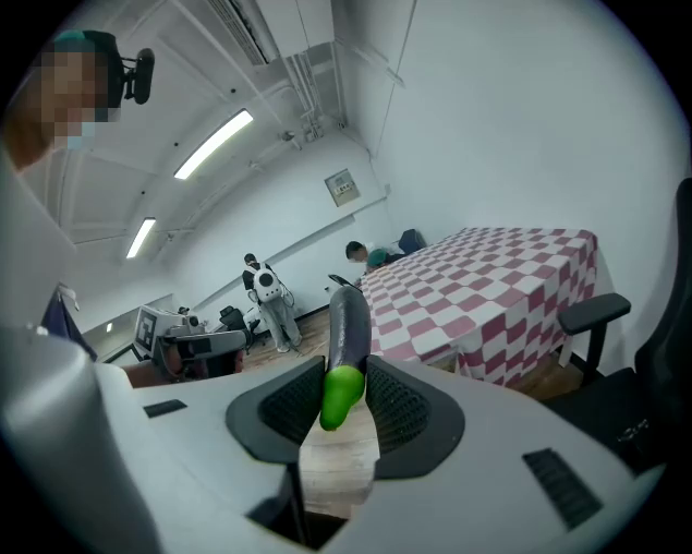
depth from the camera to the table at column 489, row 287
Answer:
43.4 centimetres
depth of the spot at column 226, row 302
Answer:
340.6 centimetres
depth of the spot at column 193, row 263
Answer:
316.7 centimetres
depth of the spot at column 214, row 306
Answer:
345.8 centimetres
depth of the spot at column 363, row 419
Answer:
94.8 centimetres
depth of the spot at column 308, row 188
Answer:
271.3 centimetres
